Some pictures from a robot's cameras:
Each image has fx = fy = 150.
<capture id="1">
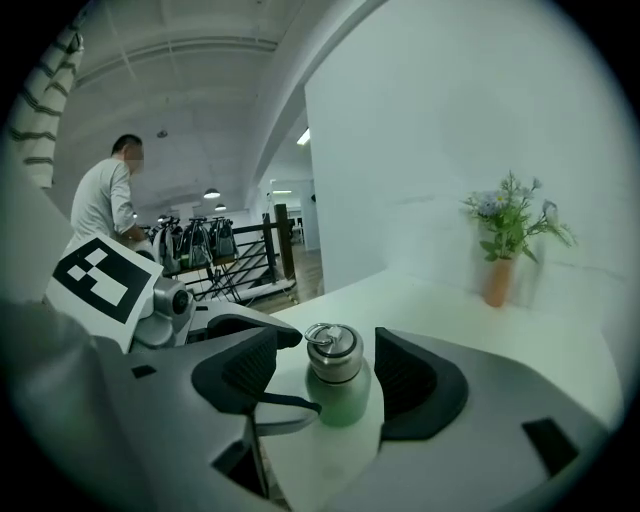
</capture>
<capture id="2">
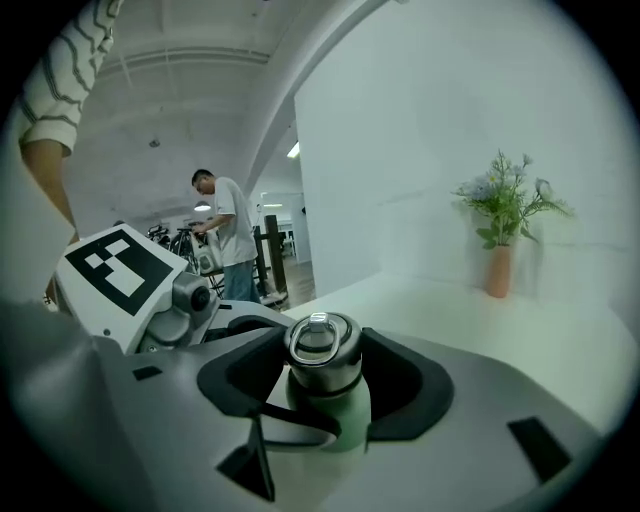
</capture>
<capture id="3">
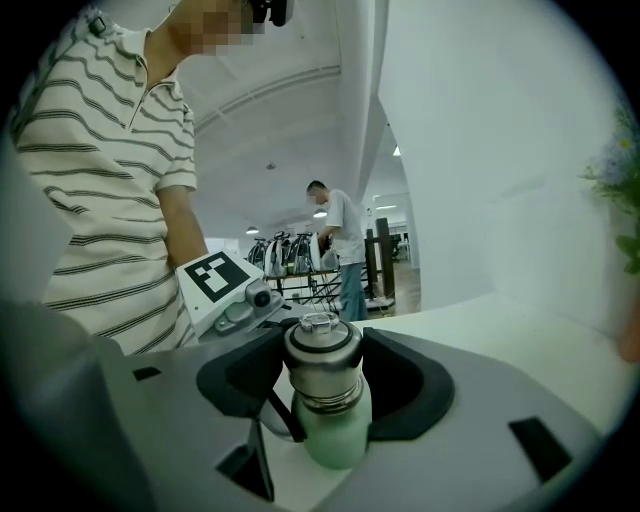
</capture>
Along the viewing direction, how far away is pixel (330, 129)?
~278.3 cm.
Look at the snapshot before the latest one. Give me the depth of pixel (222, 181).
~100.8 cm.
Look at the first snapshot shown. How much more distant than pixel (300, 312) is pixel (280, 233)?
~183.7 cm.
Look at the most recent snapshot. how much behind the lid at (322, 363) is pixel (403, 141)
~69.9 cm.
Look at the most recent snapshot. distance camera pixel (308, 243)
~163.7 cm.
